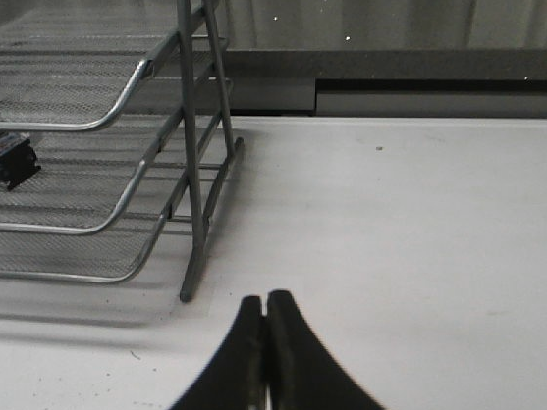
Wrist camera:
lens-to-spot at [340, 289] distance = 40.7 cm
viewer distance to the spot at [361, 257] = 44.0 cm
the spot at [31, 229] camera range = 31.5 cm
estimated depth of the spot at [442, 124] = 65.7 cm
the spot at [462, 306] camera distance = 39.0 cm
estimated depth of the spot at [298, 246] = 45.4 cm
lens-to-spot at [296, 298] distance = 40.0 cm
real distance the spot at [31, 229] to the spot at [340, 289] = 23.9 cm
